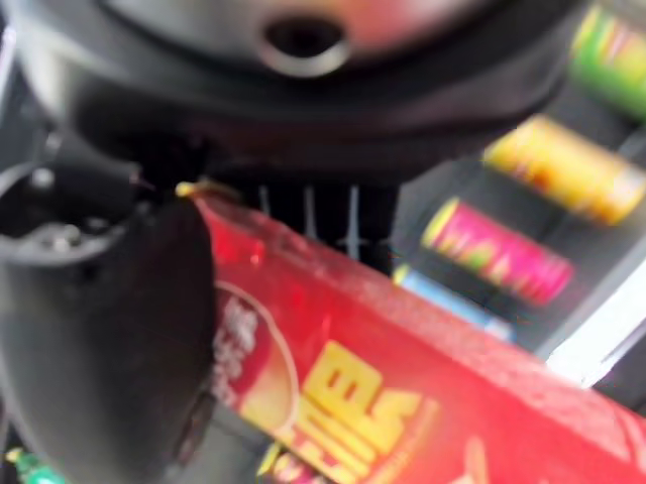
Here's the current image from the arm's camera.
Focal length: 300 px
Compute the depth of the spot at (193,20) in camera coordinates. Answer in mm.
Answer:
41 millimetres
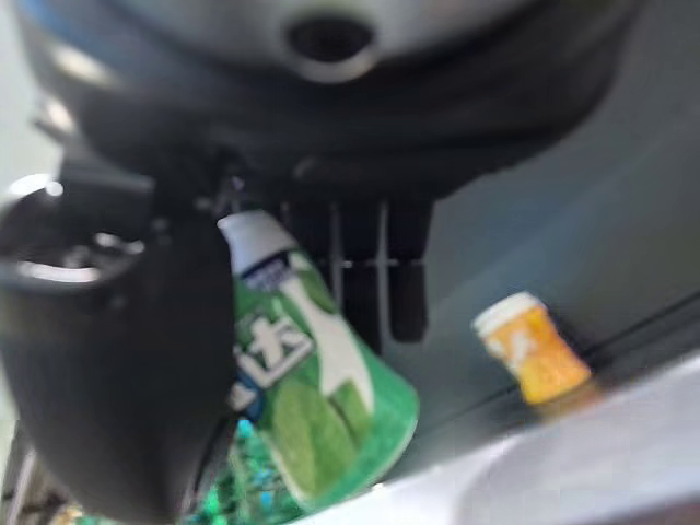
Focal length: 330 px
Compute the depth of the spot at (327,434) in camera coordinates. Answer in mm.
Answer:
77 millimetres
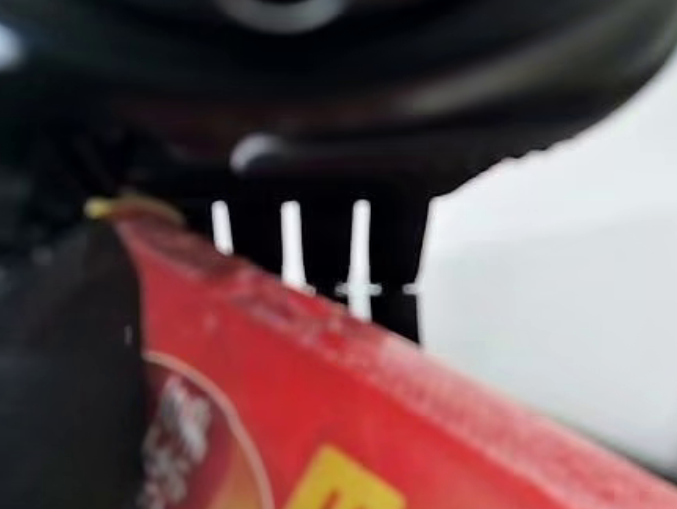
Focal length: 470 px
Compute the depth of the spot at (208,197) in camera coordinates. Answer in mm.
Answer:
87 millimetres
